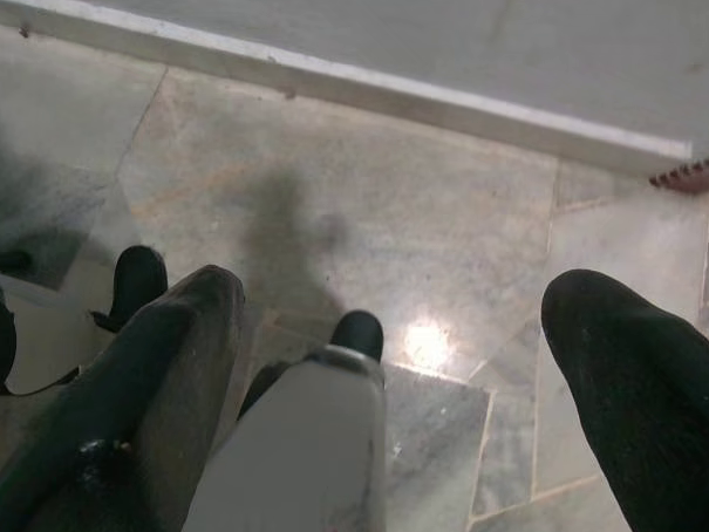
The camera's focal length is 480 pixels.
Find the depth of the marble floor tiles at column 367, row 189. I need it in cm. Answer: Around 63.1 centimetres.
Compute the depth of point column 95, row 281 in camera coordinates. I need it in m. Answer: Around 0.641 metres.
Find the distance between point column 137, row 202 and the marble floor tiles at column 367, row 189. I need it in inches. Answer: Around 12.3 inches.
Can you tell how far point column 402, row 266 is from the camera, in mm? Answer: Around 629 millimetres.
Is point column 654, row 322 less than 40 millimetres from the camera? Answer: No.
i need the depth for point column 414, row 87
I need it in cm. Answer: Around 54.6 centimetres.
